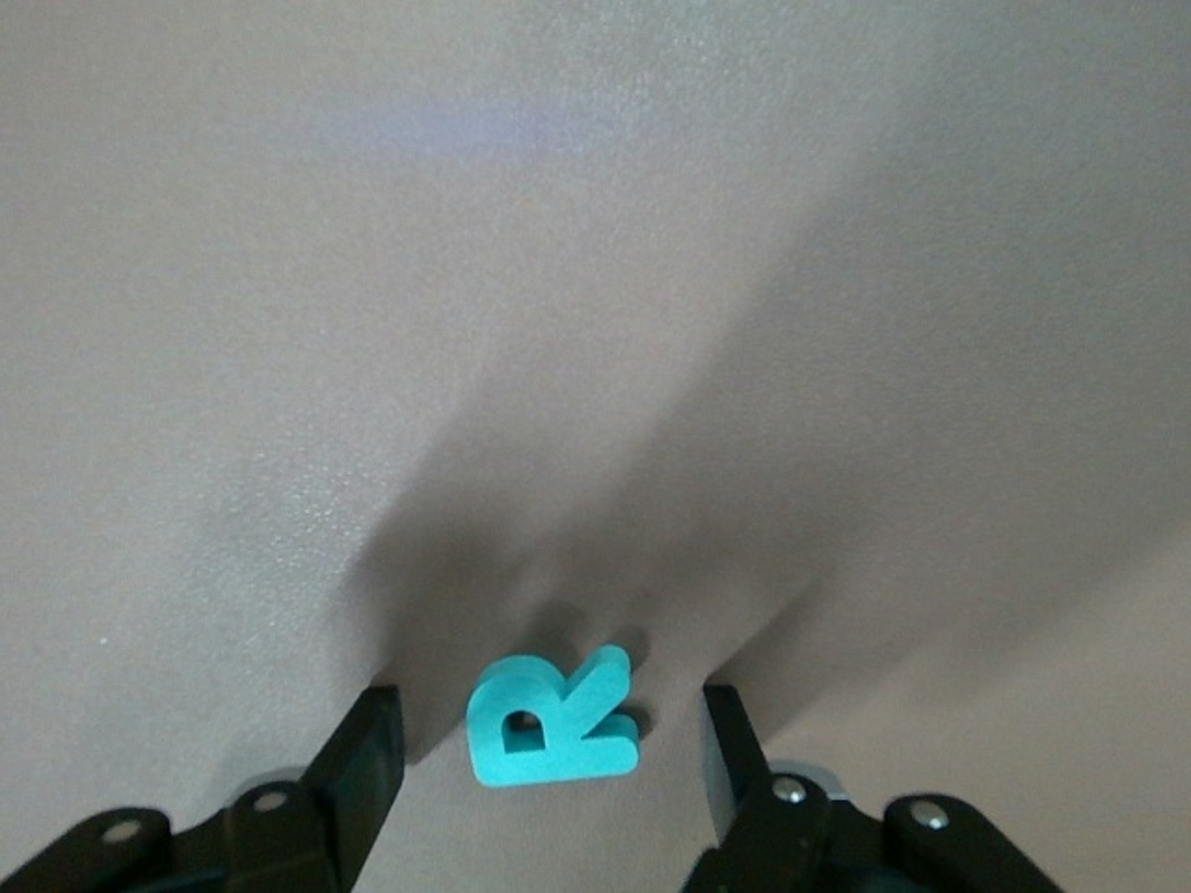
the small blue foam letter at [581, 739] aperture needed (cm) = 3
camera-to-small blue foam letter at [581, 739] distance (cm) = 15
